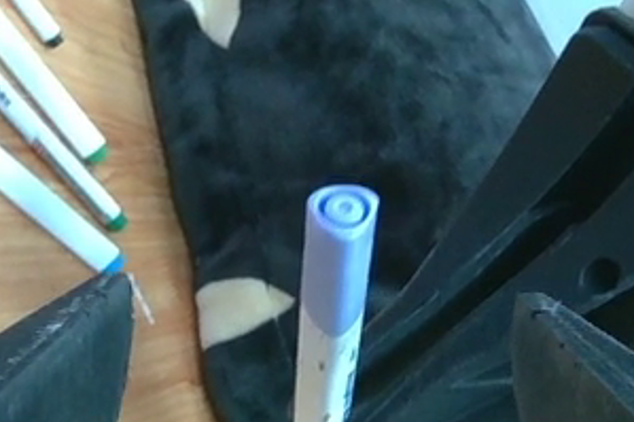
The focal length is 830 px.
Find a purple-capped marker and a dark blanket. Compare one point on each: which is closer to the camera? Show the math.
Purple-capped marker: at (340, 211), depth ≈ 14.3 cm
Dark blanket: at (340, 30), depth ≈ 45.5 cm
Compare the depths: 14.3 < 45.5
Closer: purple-capped marker
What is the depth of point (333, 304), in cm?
15.4
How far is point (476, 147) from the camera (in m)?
0.432
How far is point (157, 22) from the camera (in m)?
0.494
